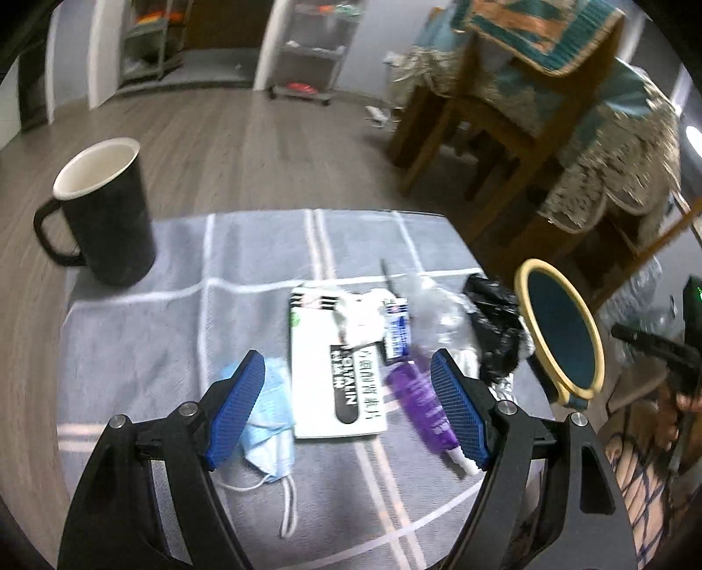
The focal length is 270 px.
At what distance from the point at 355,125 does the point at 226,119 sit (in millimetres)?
623

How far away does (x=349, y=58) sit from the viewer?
119.2 centimetres

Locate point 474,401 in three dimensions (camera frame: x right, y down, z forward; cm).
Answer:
(4.2, 3.7, 7.6)

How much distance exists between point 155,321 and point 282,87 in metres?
1.524

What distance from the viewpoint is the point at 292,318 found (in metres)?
0.220

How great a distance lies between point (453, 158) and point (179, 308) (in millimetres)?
1564

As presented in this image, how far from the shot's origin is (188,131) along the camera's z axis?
785 millimetres

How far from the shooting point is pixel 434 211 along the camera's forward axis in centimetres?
89.0

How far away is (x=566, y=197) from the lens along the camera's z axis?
0.398 m

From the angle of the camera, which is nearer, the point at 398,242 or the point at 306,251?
the point at 306,251

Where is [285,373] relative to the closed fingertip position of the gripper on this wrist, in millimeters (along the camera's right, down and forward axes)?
(-44, 27, 53)

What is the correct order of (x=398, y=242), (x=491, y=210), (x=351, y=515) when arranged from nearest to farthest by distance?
(x=351, y=515) < (x=398, y=242) < (x=491, y=210)

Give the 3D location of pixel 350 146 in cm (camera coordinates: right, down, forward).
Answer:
(1.0, -57.6, 99.8)

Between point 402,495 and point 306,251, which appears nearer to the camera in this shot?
point 402,495

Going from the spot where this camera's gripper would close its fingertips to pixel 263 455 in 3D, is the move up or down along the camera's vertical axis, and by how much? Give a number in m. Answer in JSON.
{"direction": "down", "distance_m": 0.075}

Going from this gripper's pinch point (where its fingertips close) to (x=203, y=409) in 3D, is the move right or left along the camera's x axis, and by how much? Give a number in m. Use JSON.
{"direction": "left", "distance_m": 0.045}

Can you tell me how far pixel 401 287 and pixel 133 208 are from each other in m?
0.265

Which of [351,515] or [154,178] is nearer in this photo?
[351,515]

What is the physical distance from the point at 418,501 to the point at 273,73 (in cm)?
175.6

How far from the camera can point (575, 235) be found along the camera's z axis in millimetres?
404

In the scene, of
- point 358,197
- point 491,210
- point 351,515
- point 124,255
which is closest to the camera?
point 351,515

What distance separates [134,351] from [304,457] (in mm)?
163

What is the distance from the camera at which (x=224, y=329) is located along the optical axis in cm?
20.7

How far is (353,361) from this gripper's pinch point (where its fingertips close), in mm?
86

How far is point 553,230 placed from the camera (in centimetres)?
44.7

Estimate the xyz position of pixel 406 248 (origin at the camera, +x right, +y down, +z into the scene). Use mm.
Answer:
(76, -51, 341)

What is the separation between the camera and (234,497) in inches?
5.27
